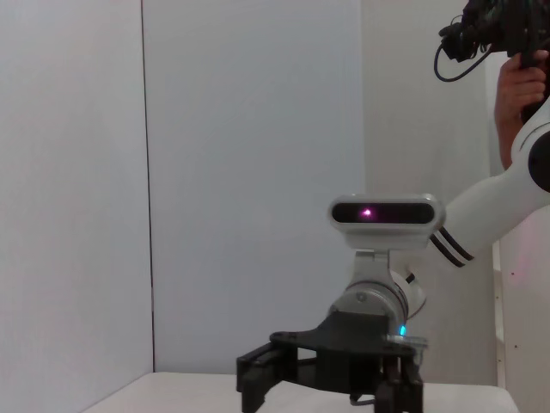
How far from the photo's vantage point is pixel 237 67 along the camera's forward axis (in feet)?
2.952

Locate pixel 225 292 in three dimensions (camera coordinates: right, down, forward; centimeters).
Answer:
(-7.4, 14.3, 88.9)

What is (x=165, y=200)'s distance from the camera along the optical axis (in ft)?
2.992

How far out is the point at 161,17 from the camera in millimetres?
922

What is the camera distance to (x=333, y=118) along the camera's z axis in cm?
87.5

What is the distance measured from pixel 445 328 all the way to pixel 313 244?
0.873m

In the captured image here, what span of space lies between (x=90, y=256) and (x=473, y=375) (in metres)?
1.242

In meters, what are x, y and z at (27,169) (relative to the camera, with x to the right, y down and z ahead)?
(-0.288, -0.046, 0.632)

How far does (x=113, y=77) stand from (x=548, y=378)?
1.437 metres

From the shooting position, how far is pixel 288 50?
34.99 inches

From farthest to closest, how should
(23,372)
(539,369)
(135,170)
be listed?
(539,369) > (135,170) > (23,372)

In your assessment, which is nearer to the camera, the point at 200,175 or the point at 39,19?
the point at 39,19

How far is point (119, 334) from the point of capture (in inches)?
31.72

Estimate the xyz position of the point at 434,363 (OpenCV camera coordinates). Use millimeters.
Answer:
(487, 457, 1559)

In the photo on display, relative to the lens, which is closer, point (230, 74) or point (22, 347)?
point (22, 347)

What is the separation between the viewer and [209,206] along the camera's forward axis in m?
0.899

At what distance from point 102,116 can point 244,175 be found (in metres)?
0.245

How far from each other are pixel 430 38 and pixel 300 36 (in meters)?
0.857

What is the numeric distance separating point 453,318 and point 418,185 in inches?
16.08

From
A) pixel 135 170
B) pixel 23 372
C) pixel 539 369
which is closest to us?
pixel 23 372

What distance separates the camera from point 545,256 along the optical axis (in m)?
1.526

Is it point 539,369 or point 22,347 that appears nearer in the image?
point 22,347

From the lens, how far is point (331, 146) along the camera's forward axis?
0.873m
